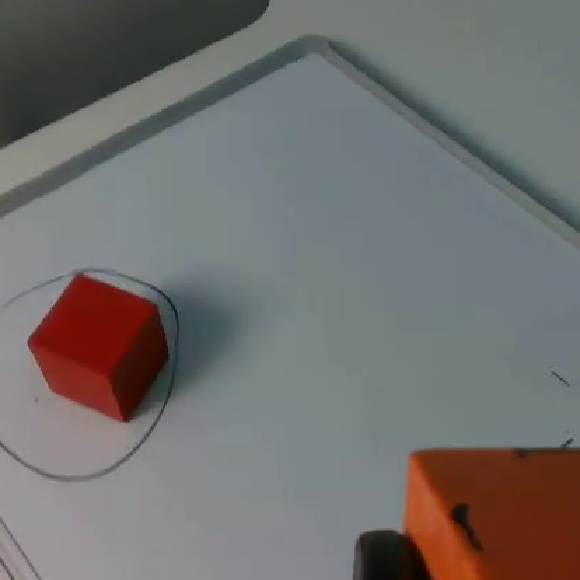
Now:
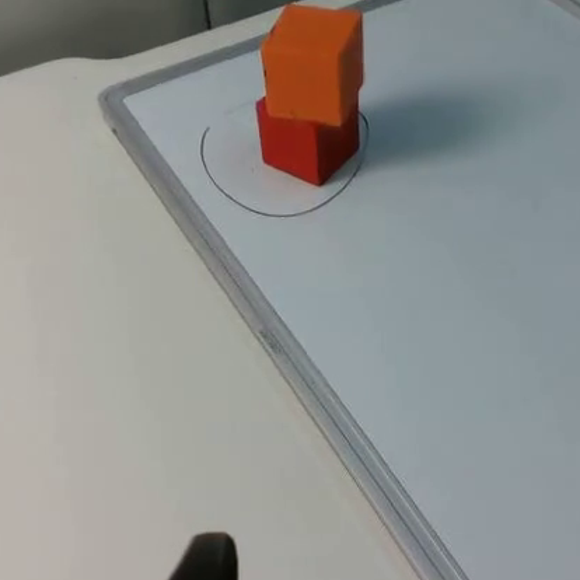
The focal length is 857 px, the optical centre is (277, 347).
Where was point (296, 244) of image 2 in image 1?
[105, 523]
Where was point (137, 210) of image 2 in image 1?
out of view
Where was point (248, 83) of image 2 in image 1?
[23, 260]
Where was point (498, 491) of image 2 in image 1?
out of view
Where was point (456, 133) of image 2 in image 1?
[285, 318]
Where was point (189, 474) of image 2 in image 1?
out of view
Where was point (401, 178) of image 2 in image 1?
[226, 397]
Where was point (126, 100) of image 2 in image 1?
out of view
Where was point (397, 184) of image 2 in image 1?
[222, 407]
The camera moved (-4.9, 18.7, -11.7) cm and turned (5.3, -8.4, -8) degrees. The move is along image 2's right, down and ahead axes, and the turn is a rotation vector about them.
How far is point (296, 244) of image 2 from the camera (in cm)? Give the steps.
In image 1: (105, 523)
Lens distortion: small
Corrected for the turn = (105, 523) rotated by (-5.3, 8.4, 8) degrees = (202, 586)
Shift in y = 586 - 244 = 342 px
Pixels from centre = 586 - 347 = 239 px
Depth = (focal length * move down - pixels from centre * move ahead) / shift = (857 * 18.7 - 239 * (-11.7)) / 342 = (16025.9 - (-2796.3)) / 342 = 18822.2 / 342 = 55.0 cm
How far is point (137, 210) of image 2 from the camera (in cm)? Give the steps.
In image 1: out of view, so can't triangulate
Estimated depth: about 59.1 cm
